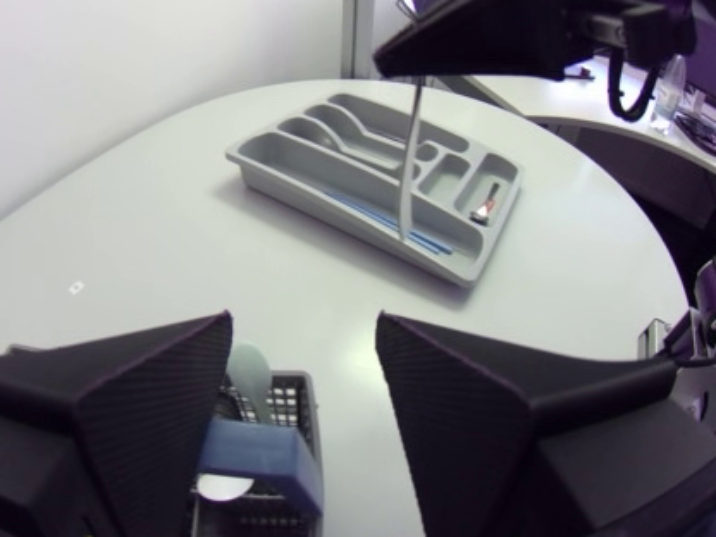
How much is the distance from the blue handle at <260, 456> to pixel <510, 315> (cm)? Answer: Approximately 36.3 centimeters.
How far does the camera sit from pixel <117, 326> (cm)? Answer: About 34.9 centimeters.
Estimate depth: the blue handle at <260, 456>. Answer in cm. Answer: The camera is 9.9 centimeters from the blue handle at <260, 456>.
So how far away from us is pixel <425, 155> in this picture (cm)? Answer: 56.3 centimeters from the camera.
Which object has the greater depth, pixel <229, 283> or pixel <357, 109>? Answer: The farther one is pixel <357, 109>.
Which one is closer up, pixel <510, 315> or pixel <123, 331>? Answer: Closer: pixel <123, 331>
